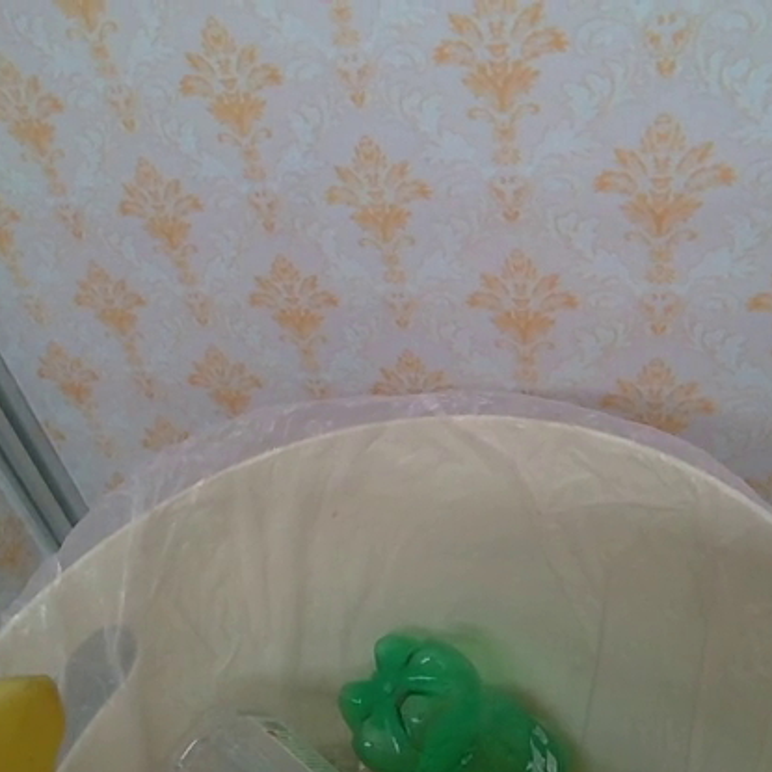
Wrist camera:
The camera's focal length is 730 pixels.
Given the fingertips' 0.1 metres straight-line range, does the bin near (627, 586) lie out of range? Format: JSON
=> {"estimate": true}
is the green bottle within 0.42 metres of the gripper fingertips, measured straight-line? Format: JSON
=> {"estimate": true}
